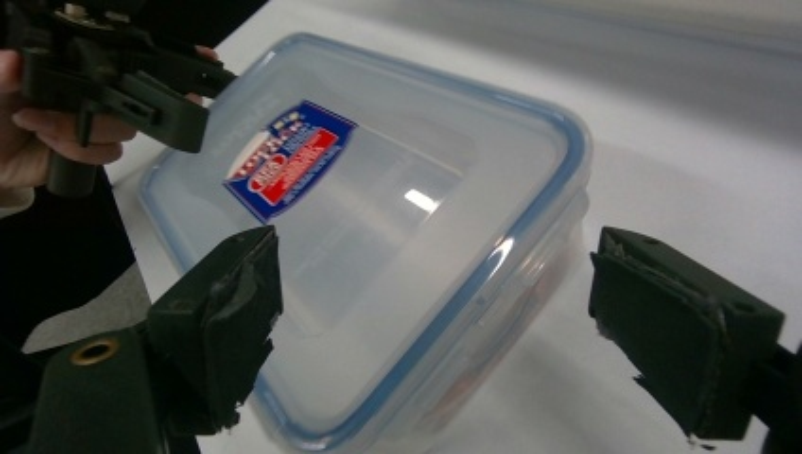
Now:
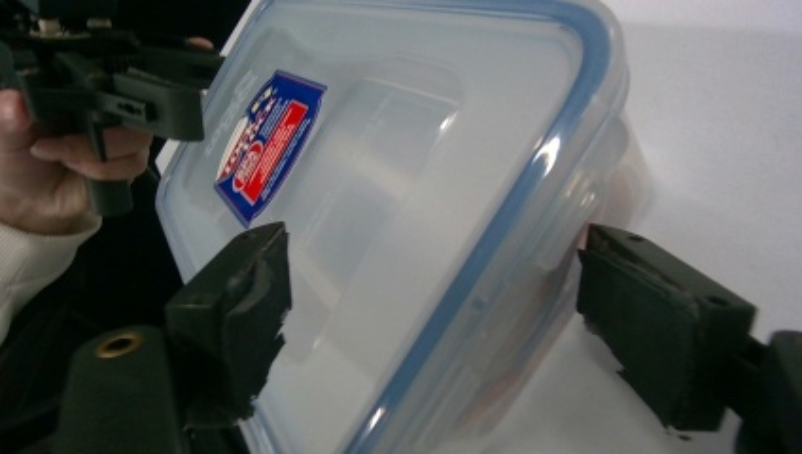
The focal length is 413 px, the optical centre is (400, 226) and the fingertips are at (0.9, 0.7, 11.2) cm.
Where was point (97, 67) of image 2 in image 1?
[109, 61]
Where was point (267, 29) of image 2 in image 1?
[291, 63]
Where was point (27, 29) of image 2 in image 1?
[51, 7]
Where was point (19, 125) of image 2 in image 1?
[6, 85]
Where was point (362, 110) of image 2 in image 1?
[387, 152]
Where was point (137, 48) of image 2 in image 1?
[151, 48]
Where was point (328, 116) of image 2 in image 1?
[355, 149]
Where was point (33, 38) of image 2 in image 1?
[57, 18]
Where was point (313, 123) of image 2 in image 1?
[342, 150]
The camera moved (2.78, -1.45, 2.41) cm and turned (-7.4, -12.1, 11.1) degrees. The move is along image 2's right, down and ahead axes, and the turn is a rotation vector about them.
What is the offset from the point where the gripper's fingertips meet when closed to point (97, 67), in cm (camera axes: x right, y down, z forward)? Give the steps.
In image 1: (109, 61)
Lens distortion: small
Corrected for the turn = (109, 61) rotated by (7.4, 12.1, -11.1) degrees = (185, 69)
Disparity in x = 185 - 97 = 88 px
Pixels from centre = 185 - 400 = -215 px
Depth = (focal length * move right - pixels from centre * move ahead) / disparity = (413 * 2.78 - (-215) * 2.41) / 88 = (1148.14 - (-518.15)) / 88 = 1666.29 / 88 = 18.9 cm
Right of the camera ≈ -14.0 cm
Down from the camera ≈ -7.4 cm
From the fingertips = (right, down, depth) - fingertips = (-14.0, -7.4, 18.9) - (0.9, 0.7, 11.2) = (-14.9, -8.1, 7.7) cm
If I closed now, would that point be between the fingertips? no
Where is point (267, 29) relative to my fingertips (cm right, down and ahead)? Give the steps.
In image 1: (291, 63)
Lens distortion: small
Corrected for the turn = (291, 63) rotated by (7.4, 12.1, -11.1) degrees = (342, 23)
Disparity in x = 342 - 267 = 75 px
Pixels from centre = 342 - 400 = -58 px
Depth = (focal length * move right - pixels from centre * move ahead) / disparity = (413 * 2.78 - (-58) * 2.41) / 75 = (1148.14 - (-139.78)) / 75 = 1287.92 / 75 = 17.2 cm
Right of the camera = (x - centre x) * depth / focal length = (267 - 400) * 17.2 / 413 = -5.5 cm
Down from the camera = (y - centre y) * depth / focal length = (29 - 226) * 17.2 / 413 = -8.2 cm
From the fingertips = (right, down, depth) - fingertips = (-5.5, -8.2, 17.2) - (0.9, 0.7, 11.2) = (-6.4, -8.9, 6.0) cm
If I closed now, would that point be between the fingertips? no
